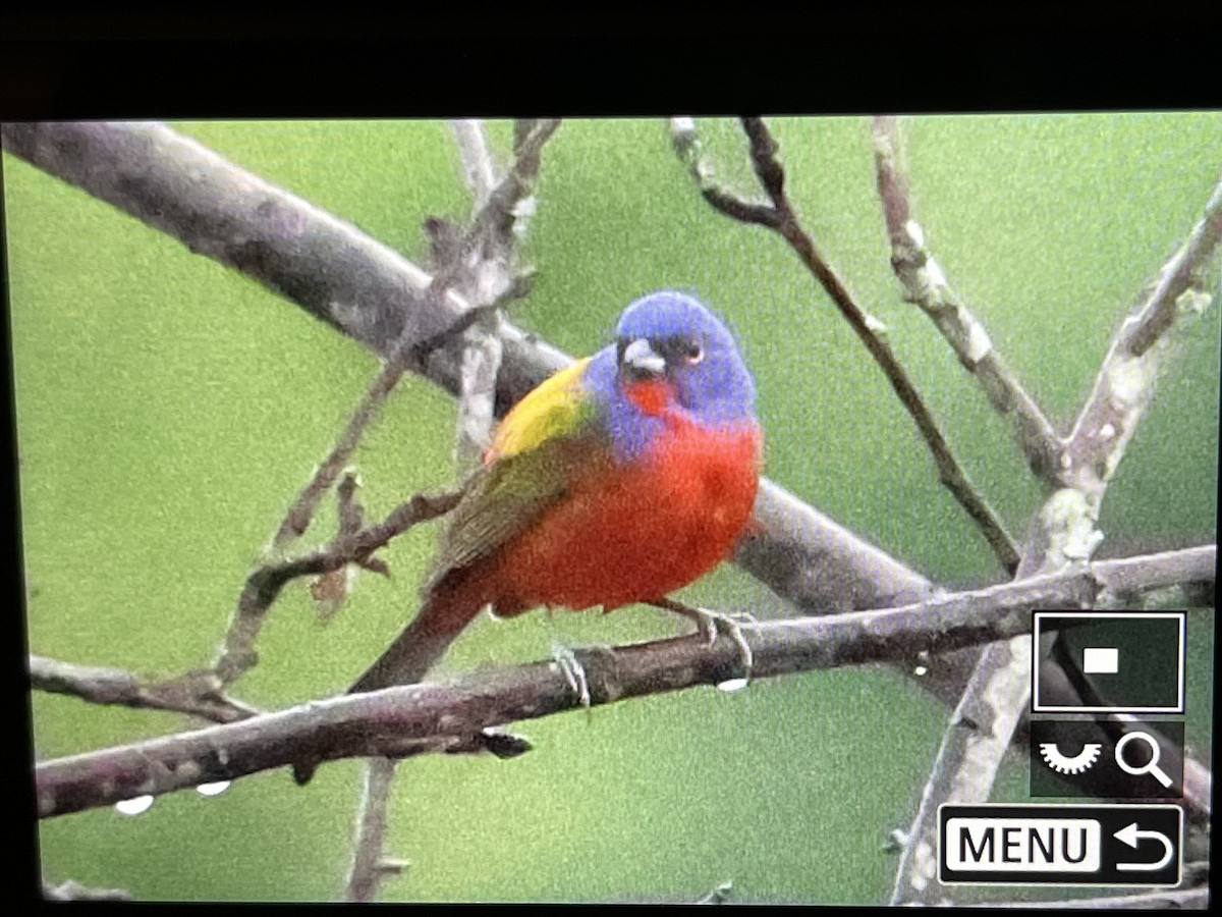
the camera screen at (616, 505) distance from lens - 98 millimetres.
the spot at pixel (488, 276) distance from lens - 99 millimetres.
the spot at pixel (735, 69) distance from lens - 97 millimetres.
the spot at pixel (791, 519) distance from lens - 99 millimetres.
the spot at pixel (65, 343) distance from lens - 100 millimetres.
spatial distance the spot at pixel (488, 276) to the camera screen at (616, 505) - 14 millimetres.
